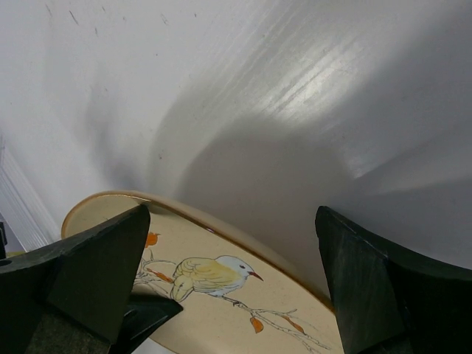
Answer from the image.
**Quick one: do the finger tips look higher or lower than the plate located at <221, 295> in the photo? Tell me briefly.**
In the photo, the finger tips appear higher than the plate located at <221, 295>.

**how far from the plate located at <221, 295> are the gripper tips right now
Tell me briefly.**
83 millimeters, roughly.

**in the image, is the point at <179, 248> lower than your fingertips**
Yes.

